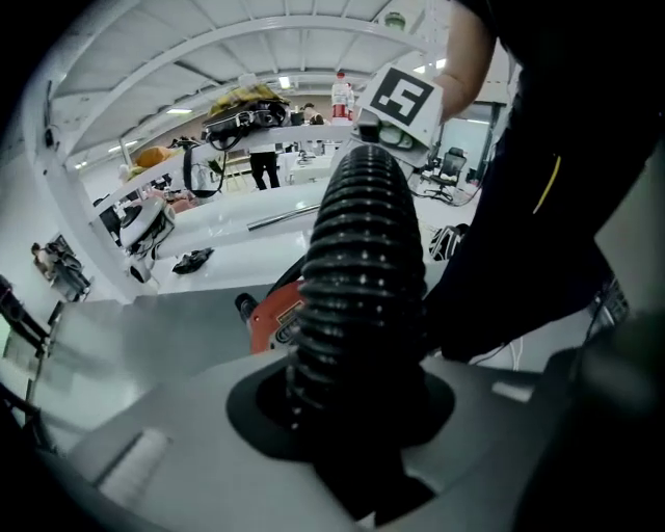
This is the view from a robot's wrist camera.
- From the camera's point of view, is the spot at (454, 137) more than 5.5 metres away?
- No
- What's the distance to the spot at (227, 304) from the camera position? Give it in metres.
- 0.758 metres
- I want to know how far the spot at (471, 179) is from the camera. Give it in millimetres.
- 2870 millimetres
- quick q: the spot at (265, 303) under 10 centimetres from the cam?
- No
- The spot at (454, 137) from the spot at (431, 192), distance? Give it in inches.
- 81.4 inches
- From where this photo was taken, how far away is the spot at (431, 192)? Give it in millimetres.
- 2908 millimetres
